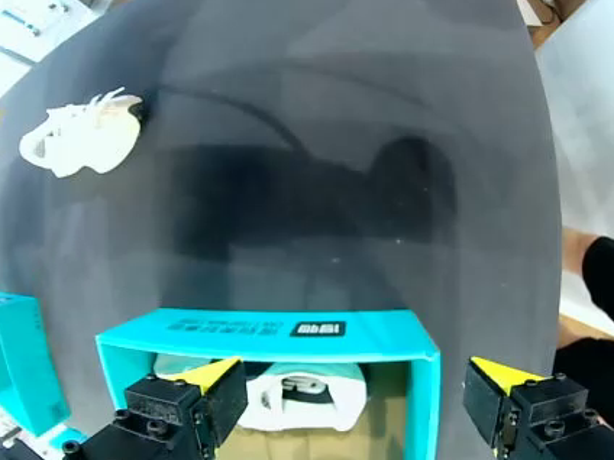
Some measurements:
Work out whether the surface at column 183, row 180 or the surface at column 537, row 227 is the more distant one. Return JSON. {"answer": "surface at column 183, row 180"}
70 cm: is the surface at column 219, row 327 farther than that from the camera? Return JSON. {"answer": false}
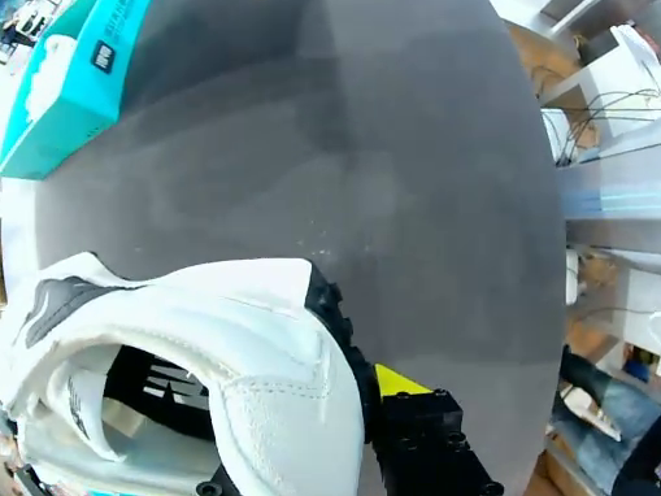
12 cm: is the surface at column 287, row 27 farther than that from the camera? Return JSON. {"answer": true}
